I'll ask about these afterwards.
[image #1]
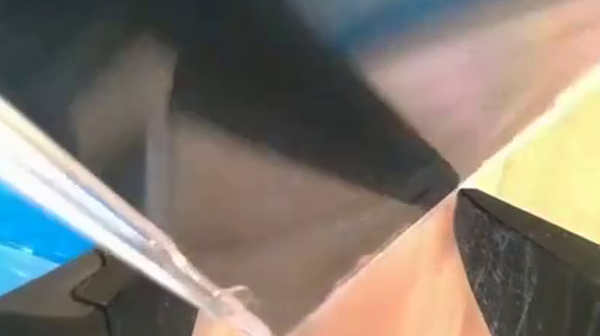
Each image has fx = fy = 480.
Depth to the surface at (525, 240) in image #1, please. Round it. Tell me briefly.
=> It's 8 cm away.
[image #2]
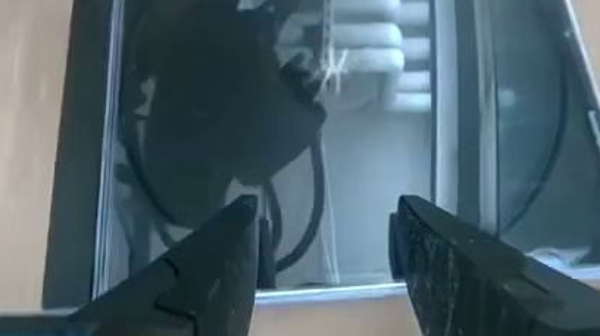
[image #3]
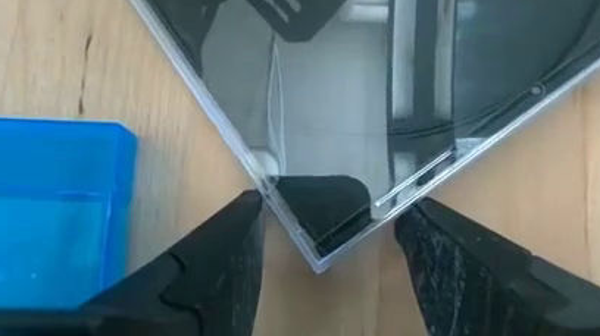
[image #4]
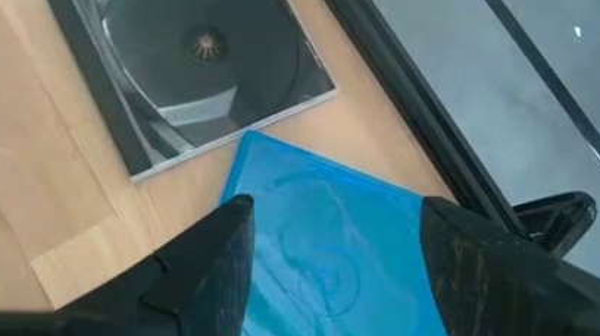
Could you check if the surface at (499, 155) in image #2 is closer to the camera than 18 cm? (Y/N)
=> Y
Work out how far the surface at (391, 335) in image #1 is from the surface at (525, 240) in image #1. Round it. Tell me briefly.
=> Roughly 4 cm.
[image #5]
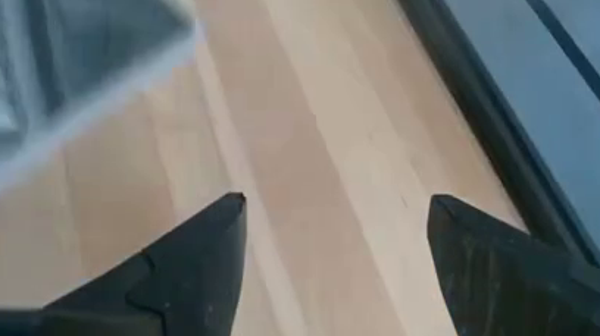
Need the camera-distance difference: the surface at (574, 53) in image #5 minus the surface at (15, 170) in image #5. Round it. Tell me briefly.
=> Roughly 122 cm farther from the camera.
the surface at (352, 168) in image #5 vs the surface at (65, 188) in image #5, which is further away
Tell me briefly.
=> The surface at (352, 168) in image #5 is more distant.
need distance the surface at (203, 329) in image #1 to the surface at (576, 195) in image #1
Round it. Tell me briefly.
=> Looks like 9 cm.
